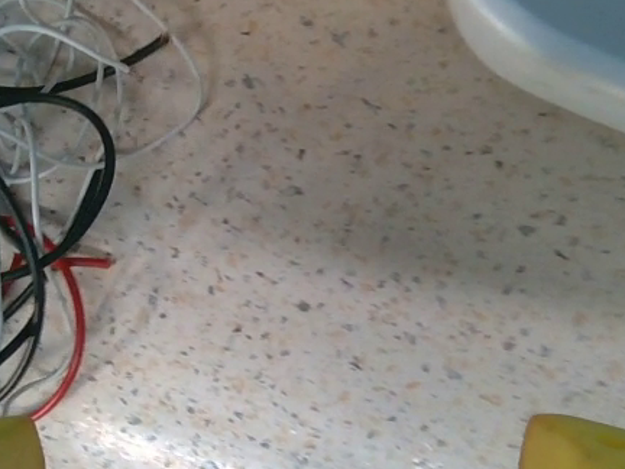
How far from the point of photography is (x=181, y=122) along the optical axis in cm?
18.5

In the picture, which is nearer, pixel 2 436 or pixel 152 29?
pixel 2 436

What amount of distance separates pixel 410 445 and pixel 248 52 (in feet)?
0.439

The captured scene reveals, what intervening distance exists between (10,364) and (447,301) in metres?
0.152

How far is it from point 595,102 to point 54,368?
18.2 centimetres

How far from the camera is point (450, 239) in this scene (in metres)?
0.174

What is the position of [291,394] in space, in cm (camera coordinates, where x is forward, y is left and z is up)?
(18.1, 0.7, -5.1)

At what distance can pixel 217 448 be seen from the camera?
18.4 centimetres

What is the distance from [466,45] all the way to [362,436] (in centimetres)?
12.4

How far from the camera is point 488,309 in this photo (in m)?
0.173

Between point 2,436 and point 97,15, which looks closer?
point 2,436

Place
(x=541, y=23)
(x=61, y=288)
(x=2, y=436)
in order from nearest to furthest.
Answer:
(x=2, y=436)
(x=541, y=23)
(x=61, y=288)

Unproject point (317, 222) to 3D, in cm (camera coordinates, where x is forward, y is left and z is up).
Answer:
(18.0, -0.1, 0.4)

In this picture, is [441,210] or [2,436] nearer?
[2,436]

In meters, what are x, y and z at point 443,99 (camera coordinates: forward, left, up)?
(0.175, -0.039, 0.041)

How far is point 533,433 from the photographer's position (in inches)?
3.66

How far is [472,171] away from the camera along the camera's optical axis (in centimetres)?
17.4

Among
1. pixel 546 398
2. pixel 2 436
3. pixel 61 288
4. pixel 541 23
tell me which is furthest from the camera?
pixel 61 288

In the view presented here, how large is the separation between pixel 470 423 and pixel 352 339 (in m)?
0.043

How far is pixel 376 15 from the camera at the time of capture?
17.7cm

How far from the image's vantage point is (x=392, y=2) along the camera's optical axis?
0.579ft

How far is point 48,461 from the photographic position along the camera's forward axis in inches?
7.55
